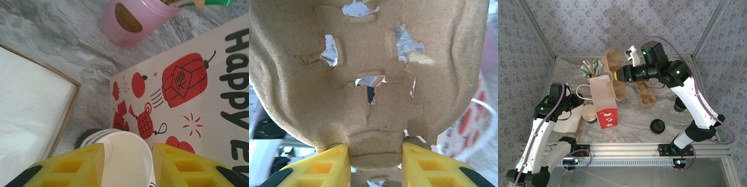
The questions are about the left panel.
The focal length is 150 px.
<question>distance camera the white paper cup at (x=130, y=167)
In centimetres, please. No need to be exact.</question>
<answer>22</answer>
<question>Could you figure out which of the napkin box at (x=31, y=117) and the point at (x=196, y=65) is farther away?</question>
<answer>napkin box at (x=31, y=117)</answer>
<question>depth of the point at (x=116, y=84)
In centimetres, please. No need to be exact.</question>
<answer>29</answer>
